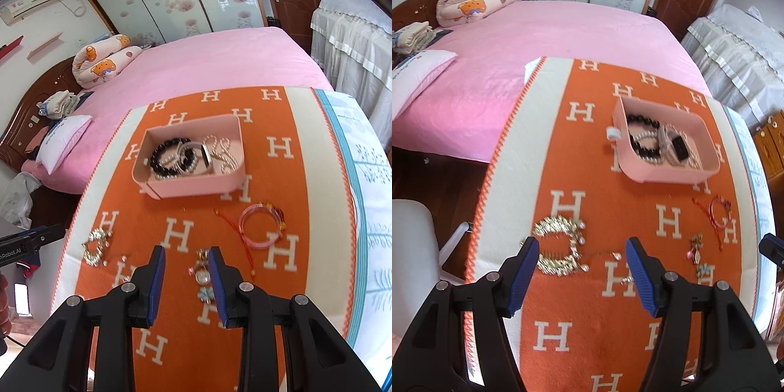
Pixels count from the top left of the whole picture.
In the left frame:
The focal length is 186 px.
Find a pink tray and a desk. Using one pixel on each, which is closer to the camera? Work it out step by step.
Pink tray: at (196, 187), depth ≈ 26.8 cm
Desk: at (311, 169), depth ≈ 23.8 cm
Depths: 23.8 < 26.8
Closer to the camera: desk
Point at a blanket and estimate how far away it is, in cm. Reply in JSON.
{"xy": [293, 187], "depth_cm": 23.9}
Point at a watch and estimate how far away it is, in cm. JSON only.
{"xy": [206, 157], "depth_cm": 28.5}
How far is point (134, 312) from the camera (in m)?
0.07
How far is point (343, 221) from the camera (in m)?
0.19
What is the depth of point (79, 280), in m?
0.30
